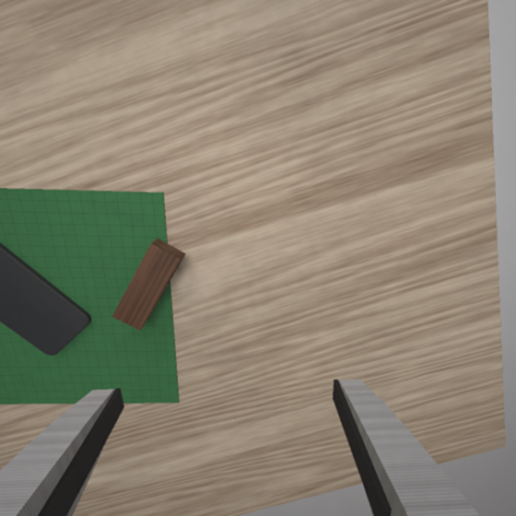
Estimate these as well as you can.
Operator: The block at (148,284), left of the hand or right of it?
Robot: I'd say left.
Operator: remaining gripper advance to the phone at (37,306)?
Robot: 195mm from the fingertips.
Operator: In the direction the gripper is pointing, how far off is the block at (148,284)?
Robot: Around 182mm to go.
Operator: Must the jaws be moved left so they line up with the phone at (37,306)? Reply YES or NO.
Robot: YES
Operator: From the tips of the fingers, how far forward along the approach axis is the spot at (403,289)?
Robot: Approximately 212mm.
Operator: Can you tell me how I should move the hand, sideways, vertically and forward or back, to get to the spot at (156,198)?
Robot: Estimate: 84mm left, 43mm up and 204mm forward.
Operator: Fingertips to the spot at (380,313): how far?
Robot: Distance is 278mm.
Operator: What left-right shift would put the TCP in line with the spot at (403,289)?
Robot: Looks like 178mm right.
